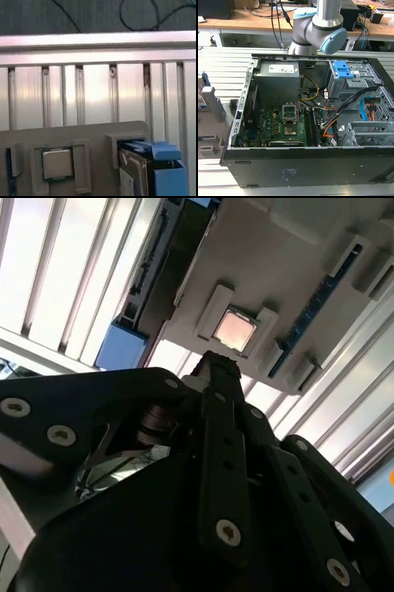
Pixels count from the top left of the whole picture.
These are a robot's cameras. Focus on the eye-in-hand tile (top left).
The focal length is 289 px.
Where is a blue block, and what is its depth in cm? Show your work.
Location: (170, 188)
Edges: (155, 190), (187, 188)
Size in the image = sqrt((187 - 155)^2 + (190 - 188)^2) = 32 px
Real size: about 2.1 cm
Distance = focal length * real size / size in the image = 289 * 2.1 / 32 = 19.0 cm
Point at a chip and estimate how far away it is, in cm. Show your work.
Location: (56, 162)
Edges: (56, 148), (58, 180)
Size in the image = sqrt((58 - 56)^2 + (180 - 148)^2) = 32 px
Real size: about 3.5 cm
Distance = focal length * real size / size in the image = 289 * 3.5 / 32 = 31.6 cm
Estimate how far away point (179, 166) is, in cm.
18.3
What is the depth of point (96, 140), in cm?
32.8
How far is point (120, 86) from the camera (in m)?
0.341
